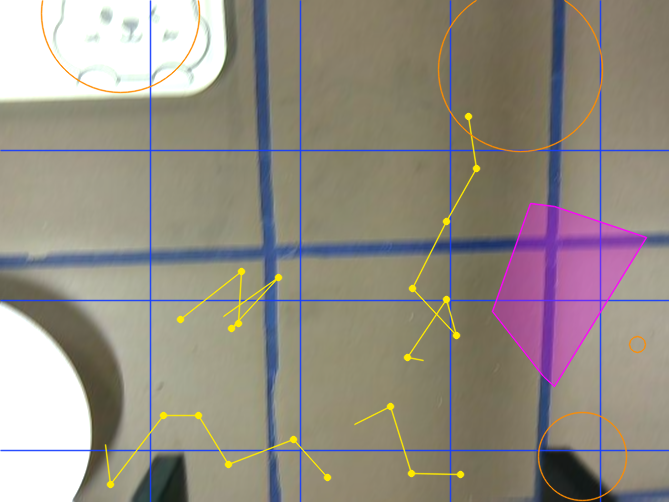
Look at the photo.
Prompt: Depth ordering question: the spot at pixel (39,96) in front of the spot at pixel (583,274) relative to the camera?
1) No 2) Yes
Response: 2) Yes

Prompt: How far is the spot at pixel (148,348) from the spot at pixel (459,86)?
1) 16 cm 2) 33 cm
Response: 2) 33 cm

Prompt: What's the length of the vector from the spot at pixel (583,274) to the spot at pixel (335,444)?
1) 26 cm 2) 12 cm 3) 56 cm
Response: 1) 26 cm

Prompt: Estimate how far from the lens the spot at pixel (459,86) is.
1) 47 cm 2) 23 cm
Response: 1) 47 cm

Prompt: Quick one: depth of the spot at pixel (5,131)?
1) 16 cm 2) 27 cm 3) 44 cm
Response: 3) 44 cm

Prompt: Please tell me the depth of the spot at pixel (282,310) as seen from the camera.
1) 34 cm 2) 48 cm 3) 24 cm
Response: 2) 48 cm

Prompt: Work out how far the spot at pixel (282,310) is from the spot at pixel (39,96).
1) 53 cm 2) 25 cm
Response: 2) 25 cm

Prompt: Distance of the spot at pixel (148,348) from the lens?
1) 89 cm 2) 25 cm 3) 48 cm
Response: 3) 48 cm

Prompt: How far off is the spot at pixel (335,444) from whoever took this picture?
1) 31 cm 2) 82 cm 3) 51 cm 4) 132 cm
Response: 3) 51 cm

